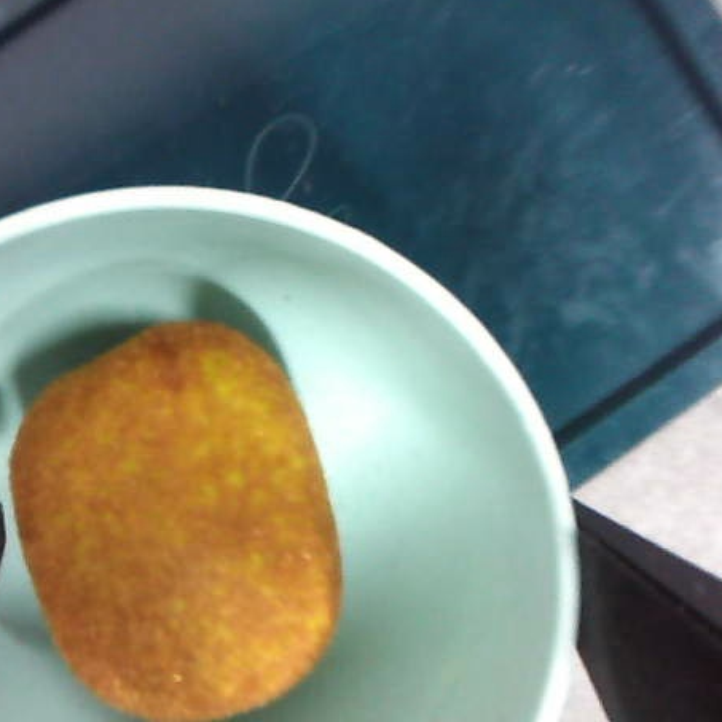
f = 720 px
- lateral move to align with the teal-green bowl at (x=453, y=421) (mm): 32 right
- sideways move to the orange-brown fruit at (x=177, y=517) (mm): 17 left
- Image vertical correction to aim the gripper at the teal-green bowl at (x=453, y=421): up
- the orange-brown fruit at (x=177, y=517) depth estimate (mm): 120
- fingertip approach offset of the teal-green bowl at (x=453, y=421) (mm): 14
